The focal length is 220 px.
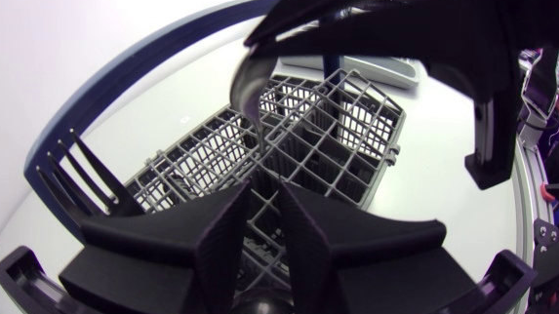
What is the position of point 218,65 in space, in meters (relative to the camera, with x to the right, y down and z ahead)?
(-0.174, -0.258, 0.574)

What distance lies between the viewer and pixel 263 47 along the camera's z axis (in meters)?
0.066

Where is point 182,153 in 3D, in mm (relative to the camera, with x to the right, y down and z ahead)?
(-79, -2, 170)

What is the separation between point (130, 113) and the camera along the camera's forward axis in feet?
1.497

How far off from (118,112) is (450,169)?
732 mm

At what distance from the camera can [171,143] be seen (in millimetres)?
358

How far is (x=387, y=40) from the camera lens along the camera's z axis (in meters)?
0.048

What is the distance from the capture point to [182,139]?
0.172 m

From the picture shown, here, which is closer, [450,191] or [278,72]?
[450,191]

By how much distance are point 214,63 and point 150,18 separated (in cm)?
24.9

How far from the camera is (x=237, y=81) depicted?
7.6 centimetres

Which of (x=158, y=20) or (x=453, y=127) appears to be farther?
(x=158, y=20)

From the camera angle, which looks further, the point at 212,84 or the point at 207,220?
the point at 212,84

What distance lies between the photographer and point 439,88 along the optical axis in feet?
1.319

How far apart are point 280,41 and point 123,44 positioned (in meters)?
0.618

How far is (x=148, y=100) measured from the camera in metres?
0.485

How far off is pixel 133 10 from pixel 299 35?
641 mm

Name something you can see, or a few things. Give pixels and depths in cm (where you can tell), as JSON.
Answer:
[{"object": "basket", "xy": [342, 147]}, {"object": "silver spoon", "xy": [247, 87], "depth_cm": 7.8}]
